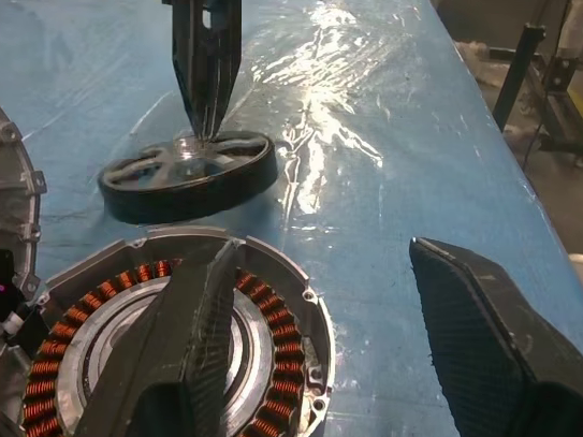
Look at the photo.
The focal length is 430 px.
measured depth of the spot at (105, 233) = 0.194m
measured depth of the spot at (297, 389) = 0.115m
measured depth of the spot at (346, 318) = 0.161m
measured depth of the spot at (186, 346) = 0.066m
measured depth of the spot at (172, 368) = 0.063m
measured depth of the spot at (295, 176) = 0.233m
